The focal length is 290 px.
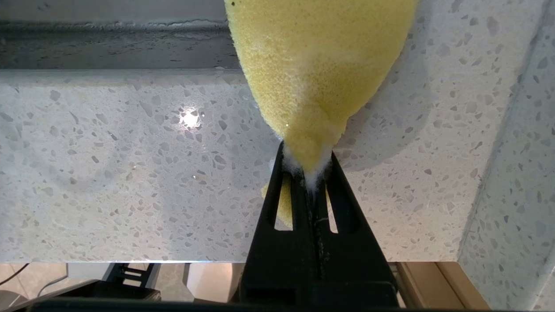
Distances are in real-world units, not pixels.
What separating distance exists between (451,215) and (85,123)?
0.183 metres

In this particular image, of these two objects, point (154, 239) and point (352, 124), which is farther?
point (154, 239)

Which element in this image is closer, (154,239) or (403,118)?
(403,118)

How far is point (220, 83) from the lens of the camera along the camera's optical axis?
0.118m

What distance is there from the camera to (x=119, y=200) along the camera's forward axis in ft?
0.466

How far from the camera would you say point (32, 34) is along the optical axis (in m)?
0.285

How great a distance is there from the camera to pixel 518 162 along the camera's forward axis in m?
0.120

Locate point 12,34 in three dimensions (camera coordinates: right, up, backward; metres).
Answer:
(-0.267, 0.123, -0.284)

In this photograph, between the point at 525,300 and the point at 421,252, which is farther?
the point at 421,252

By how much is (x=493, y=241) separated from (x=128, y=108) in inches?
7.08

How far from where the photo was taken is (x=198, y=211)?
145mm

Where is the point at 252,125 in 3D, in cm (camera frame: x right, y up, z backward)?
(-1.1, 1.4, -12.6)

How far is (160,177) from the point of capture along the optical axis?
137mm

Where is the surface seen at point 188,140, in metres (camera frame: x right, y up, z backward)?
(-0.041, 0.007, -0.129)

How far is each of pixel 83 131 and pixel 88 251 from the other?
0.072m

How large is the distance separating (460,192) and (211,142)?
0.409 ft

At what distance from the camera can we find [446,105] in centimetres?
12.3

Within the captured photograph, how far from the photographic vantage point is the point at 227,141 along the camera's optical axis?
129mm

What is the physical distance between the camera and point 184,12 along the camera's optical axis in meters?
0.287

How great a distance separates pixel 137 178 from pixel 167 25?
0.213 metres

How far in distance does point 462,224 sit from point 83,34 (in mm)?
362
